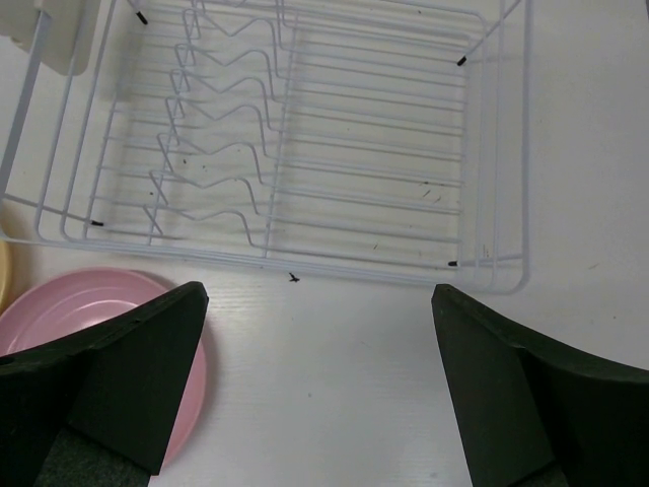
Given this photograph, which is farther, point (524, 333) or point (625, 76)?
point (625, 76)

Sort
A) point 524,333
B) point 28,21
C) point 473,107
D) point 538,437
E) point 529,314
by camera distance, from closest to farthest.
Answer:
point 538,437 < point 524,333 < point 28,21 < point 529,314 < point 473,107

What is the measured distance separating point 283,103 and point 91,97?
198 millimetres

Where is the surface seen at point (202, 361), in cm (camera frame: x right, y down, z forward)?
(-12.4, 11.5, 37.6)

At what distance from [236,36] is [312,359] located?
14.02 inches

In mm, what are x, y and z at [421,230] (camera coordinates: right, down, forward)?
(92, -10, 418)

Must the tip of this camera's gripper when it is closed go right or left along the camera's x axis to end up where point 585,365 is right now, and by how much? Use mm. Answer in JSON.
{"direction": "right", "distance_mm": 51}

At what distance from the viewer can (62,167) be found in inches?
15.71

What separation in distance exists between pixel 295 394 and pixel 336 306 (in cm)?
9.2

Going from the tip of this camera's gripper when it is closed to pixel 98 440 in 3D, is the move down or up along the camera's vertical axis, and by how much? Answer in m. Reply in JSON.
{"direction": "down", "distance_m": 0.025}

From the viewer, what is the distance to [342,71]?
0.440m

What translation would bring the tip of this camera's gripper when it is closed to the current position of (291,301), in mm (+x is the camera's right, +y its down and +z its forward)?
(-36, 42, 247)

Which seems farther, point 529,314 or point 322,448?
point 529,314

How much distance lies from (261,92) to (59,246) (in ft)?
0.834

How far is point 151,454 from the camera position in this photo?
0.110m

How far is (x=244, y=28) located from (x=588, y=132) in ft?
1.339

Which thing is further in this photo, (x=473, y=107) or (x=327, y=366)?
(x=473, y=107)

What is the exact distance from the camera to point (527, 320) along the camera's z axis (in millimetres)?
412

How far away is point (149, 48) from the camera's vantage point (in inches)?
16.74

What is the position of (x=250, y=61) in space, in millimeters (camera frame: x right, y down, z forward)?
(-90, -196, 432)

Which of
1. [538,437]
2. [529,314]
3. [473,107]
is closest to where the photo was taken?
[538,437]

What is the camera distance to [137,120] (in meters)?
0.412

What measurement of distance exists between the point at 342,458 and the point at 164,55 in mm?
452

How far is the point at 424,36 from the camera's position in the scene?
17.96 inches

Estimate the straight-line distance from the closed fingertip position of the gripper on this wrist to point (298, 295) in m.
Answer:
0.253

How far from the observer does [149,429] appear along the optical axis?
0.108 metres

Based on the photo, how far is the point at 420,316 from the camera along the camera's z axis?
1.325ft
